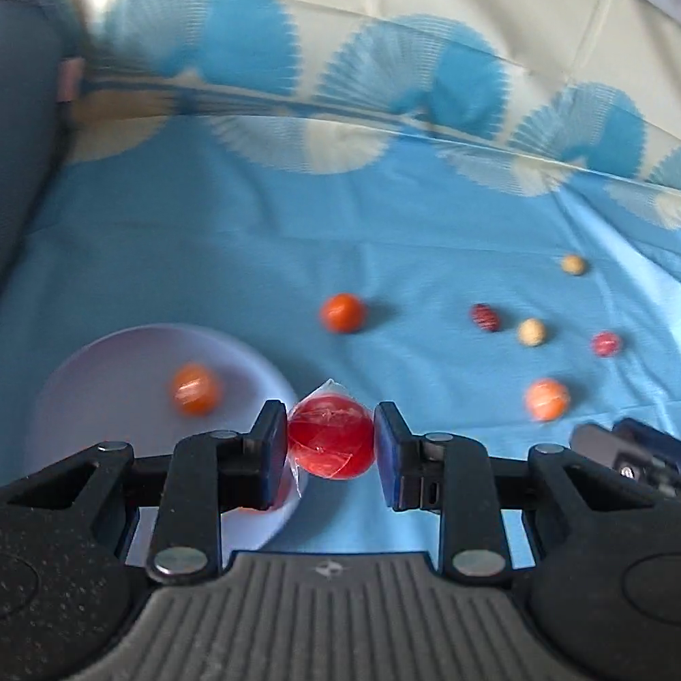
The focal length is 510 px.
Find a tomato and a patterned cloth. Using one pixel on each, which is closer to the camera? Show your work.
Tomato: pixel (343, 313), depth ≈ 45.3 cm
Patterned cloth: pixel (416, 217), depth ≈ 58.7 cm
Comparison: 45.3 < 58.7
Answer: tomato
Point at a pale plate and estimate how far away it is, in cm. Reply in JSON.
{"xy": [103, 381], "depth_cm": 35.9}
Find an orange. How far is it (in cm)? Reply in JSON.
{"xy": [547, 398], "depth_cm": 42.6}
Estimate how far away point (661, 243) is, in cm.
67.8
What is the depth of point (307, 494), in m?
0.36
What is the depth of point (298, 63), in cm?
59.3
